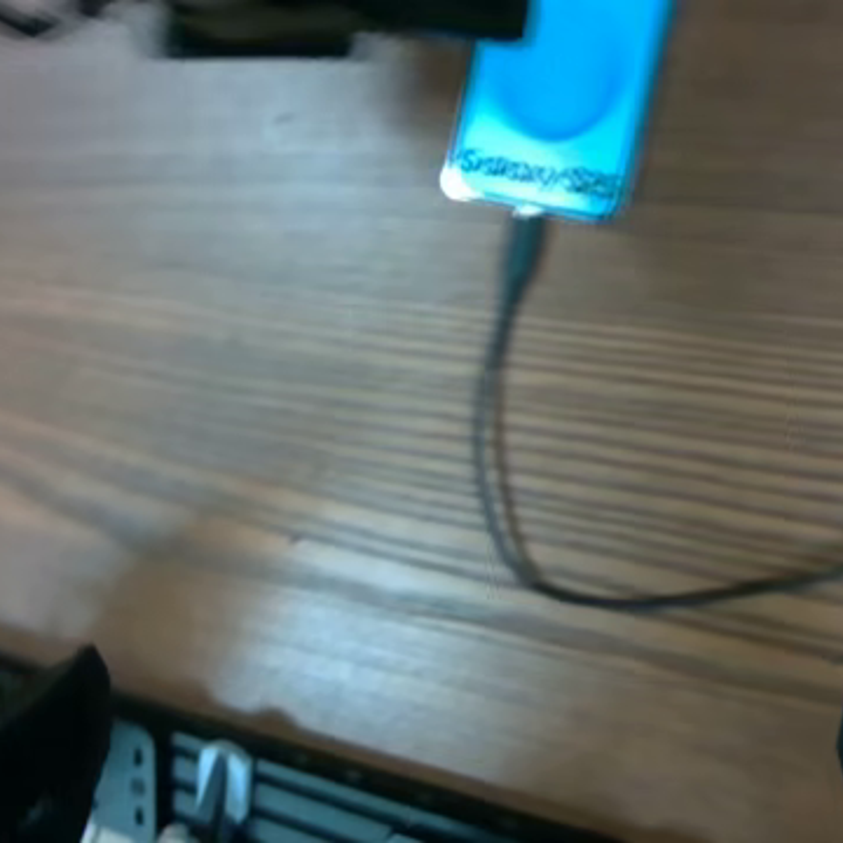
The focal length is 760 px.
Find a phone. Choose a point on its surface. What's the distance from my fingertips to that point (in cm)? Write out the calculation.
Where the fingertips would meet: at (475, 698), depth: about 9.5 cm
Phone: at (556, 108), depth: about 28.6 cm
Forward = object depth - fingertip depth = 28.6 - 9.5 = 19.1 cm
Right of the fingertips: about 3.0 cm
Down from the fingertips: about -15.2 cm
Straight-line distance = sqrt(forward^2 + right^2 + down^2) = sqrt(19.1^2 + 3.0^2 + (-15.2)^2) = 24.6 cm
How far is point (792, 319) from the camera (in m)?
0.276
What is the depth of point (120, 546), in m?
0.402
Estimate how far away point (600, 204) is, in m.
0.284
